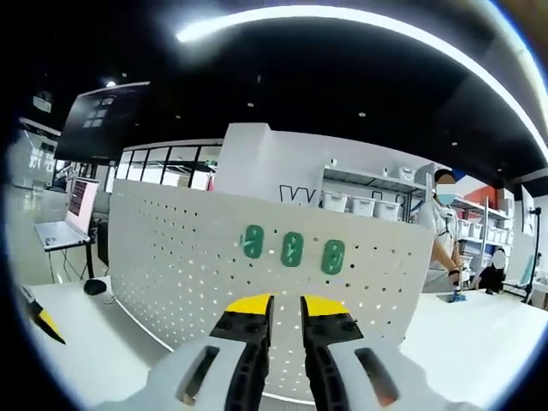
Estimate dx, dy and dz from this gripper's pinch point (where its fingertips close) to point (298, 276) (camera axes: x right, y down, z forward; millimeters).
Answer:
(8, 28, 91)

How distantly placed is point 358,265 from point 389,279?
0.050 meters

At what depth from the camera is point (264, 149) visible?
2794 mm

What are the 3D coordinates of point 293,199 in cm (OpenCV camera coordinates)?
(14.9, -15.0, 269.4)

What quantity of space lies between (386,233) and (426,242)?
68 millimetres

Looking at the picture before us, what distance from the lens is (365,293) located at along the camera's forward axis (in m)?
0.199

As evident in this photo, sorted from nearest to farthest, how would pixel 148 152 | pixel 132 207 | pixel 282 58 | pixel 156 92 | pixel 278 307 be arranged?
pixel 278 307
pixel 132 207
pixel 282 58
pixel 156 92
pixel 148 152

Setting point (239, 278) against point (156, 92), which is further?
point (156, 92)

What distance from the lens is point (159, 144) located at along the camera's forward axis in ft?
13.449

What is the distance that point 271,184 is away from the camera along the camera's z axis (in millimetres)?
2777

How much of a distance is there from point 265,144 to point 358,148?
59.10 inches

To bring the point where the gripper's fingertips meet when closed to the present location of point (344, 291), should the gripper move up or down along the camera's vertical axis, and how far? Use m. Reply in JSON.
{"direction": "down", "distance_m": 0.048}

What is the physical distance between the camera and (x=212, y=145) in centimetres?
368.4

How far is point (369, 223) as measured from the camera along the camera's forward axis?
20.6cm

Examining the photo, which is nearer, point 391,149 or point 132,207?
point 132,207

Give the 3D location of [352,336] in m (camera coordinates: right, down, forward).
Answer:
(0.028, 0.052, 0.057)

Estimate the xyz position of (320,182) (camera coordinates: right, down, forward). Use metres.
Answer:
(0.448, -0.326, 2.130)

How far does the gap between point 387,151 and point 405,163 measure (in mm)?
379

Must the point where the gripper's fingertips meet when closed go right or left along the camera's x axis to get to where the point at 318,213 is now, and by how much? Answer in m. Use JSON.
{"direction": "right", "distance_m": 0.032}

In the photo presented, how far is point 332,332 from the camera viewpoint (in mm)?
62

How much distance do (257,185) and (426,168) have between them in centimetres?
263.5

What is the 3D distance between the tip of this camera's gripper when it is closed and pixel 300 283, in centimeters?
9.9

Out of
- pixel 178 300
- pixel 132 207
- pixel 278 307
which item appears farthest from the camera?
pixel 132 207

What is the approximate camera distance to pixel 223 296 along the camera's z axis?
0.239m

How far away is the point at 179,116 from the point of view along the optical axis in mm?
2869

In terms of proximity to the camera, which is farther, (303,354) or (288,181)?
(288,181)

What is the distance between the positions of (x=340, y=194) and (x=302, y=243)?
6.482 feet
